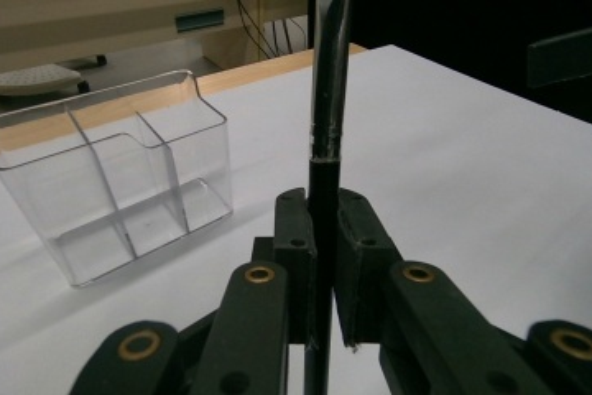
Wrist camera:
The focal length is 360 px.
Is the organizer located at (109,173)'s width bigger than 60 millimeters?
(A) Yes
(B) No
(A) Yes

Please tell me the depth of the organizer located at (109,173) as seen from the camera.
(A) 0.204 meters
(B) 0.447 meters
(A) 0.204 meters

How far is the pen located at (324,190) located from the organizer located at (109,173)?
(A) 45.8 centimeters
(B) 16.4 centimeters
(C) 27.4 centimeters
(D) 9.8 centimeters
(B) 16.4 centimeters

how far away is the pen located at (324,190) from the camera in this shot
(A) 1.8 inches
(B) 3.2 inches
(B) 3.2 inches

